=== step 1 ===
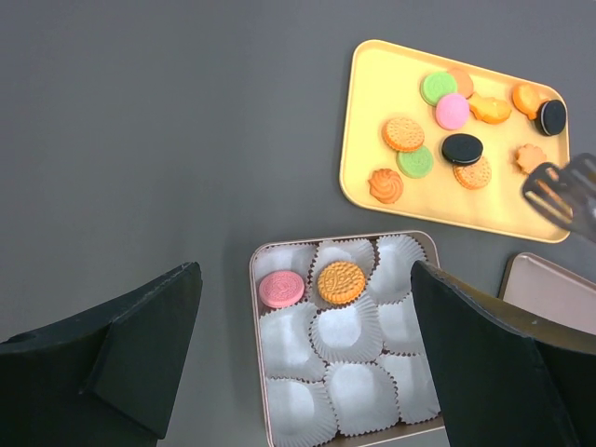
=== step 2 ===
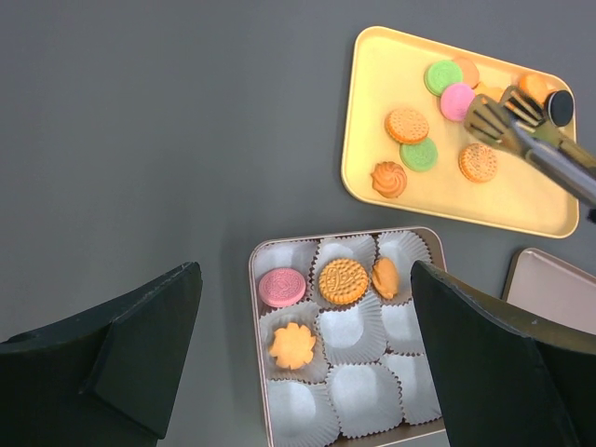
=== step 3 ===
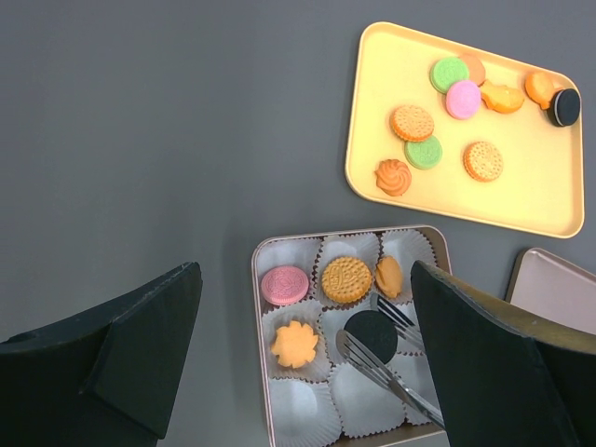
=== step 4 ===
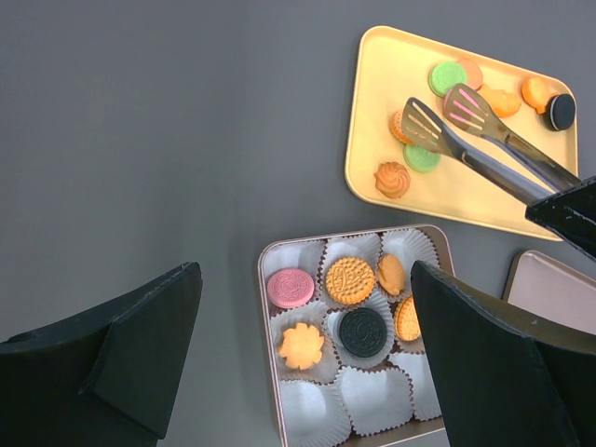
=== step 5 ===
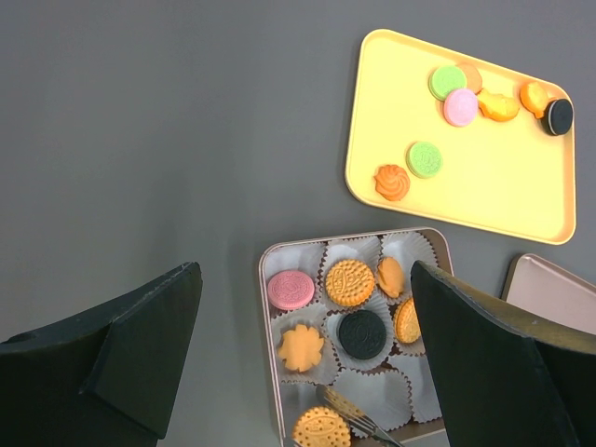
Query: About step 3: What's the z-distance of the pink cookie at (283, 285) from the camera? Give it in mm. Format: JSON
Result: {"estimate_mm": 336}
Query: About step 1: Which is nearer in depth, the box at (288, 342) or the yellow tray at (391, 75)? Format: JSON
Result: {"estimate": "box"}
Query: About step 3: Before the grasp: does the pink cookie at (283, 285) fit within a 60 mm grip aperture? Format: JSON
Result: {"estimate": true}
